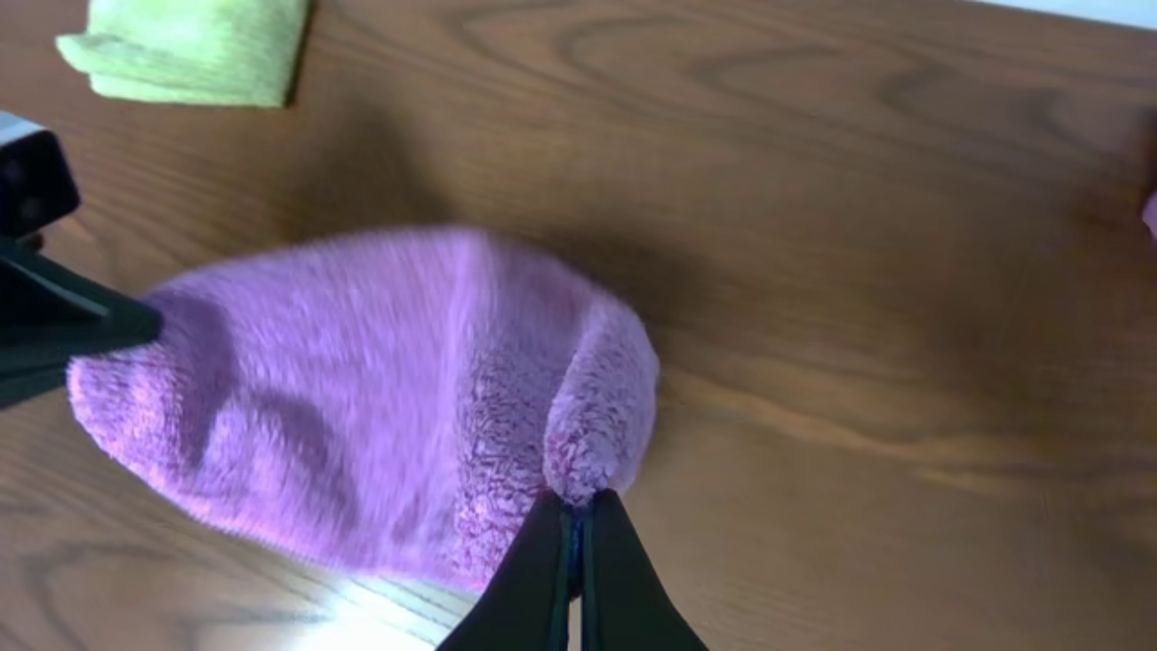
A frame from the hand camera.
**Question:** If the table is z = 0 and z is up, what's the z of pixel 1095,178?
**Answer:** Its height is 0.0cm.

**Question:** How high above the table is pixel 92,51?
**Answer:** Its height is 4.3cm.

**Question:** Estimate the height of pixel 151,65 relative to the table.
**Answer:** It's 3.1cm up.

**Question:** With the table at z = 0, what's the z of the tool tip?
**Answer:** The tips are 27.6cm up.

